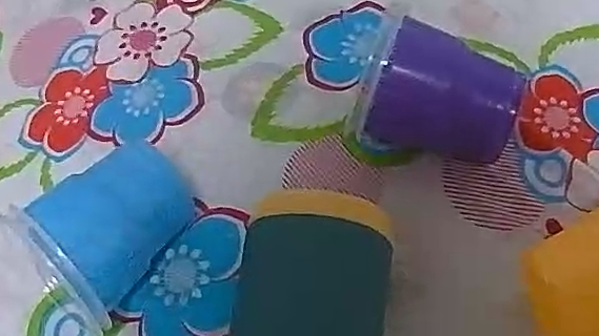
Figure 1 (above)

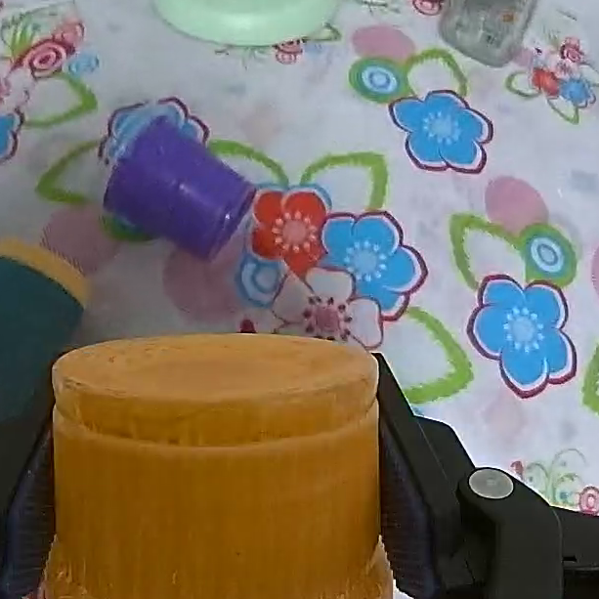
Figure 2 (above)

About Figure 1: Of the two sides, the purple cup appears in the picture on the right.
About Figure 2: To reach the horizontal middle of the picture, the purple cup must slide right.
